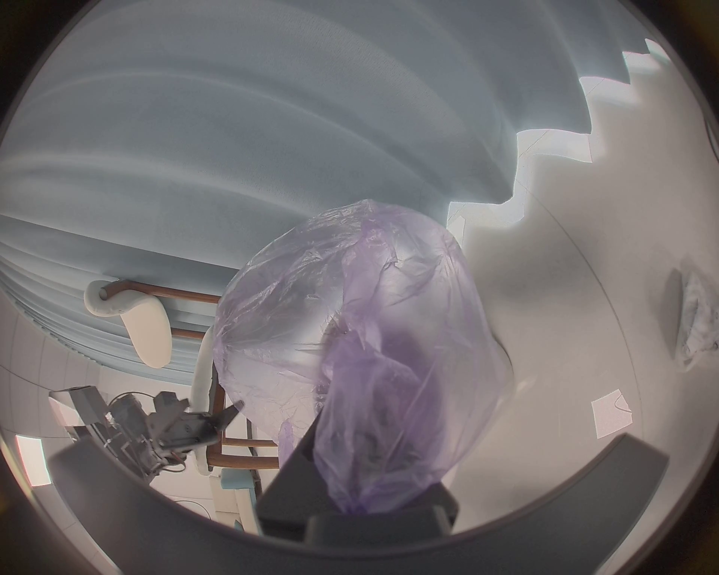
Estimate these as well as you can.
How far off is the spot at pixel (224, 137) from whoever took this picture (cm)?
It's roughly 15.4 cm from the lens.
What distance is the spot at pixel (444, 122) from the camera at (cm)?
Roughly 16.2 cm from the viewpoint.
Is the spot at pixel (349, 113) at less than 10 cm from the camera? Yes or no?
No.
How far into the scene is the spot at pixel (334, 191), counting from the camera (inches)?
9.0 in, roughly.
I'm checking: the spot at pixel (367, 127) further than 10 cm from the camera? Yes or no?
Yes.
